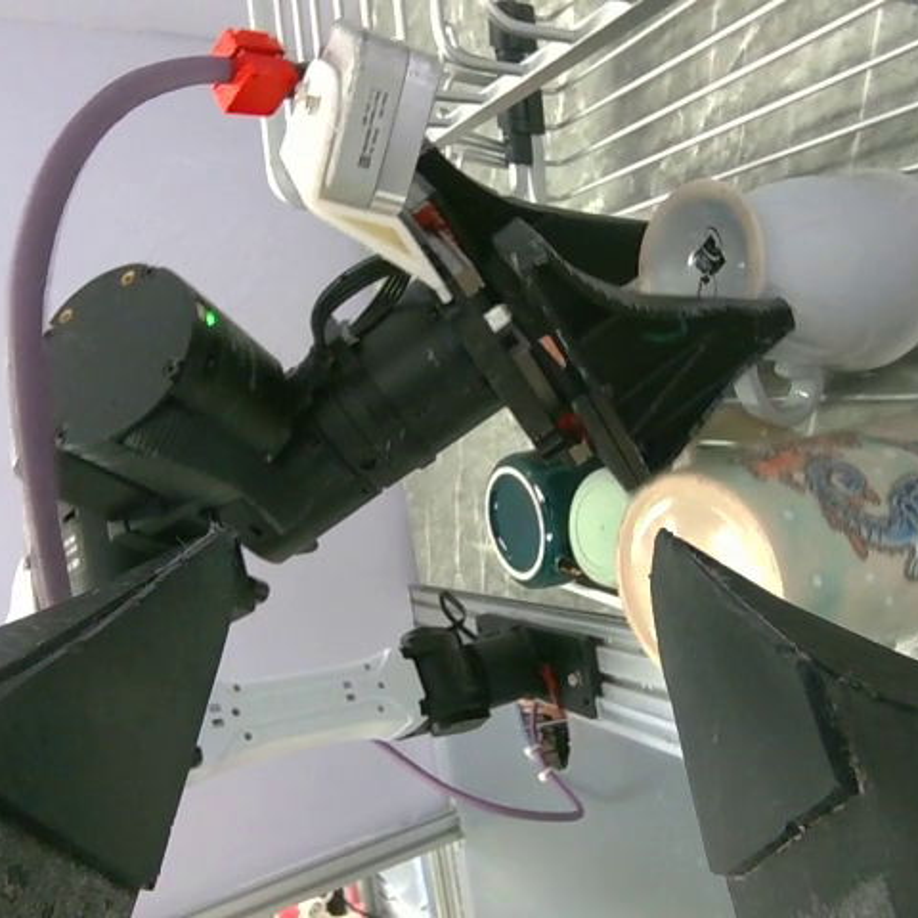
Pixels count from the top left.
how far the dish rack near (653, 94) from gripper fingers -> 437 millimetres
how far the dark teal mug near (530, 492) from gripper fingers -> 285 millimetres
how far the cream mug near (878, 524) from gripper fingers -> 164 millimetres
